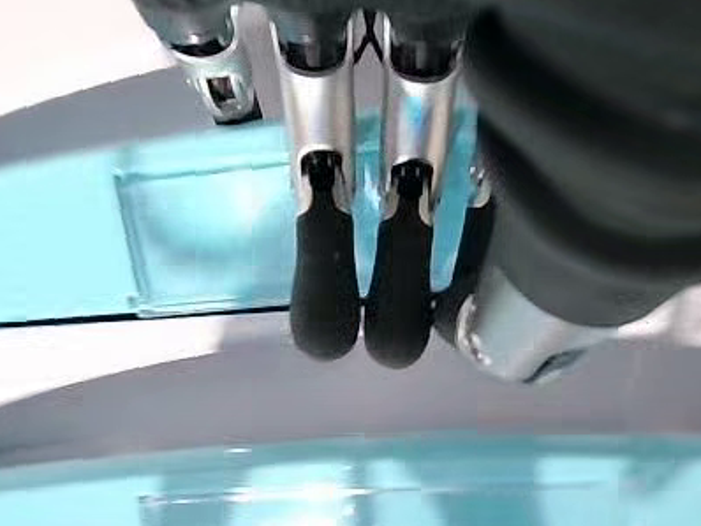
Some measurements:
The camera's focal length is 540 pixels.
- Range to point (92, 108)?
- 11.6 cm.
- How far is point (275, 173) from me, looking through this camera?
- 10.8 cm.
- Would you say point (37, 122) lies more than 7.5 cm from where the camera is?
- Yes.
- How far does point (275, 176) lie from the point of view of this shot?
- 10.8 cm.
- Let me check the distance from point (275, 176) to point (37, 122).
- 5.2 cm.
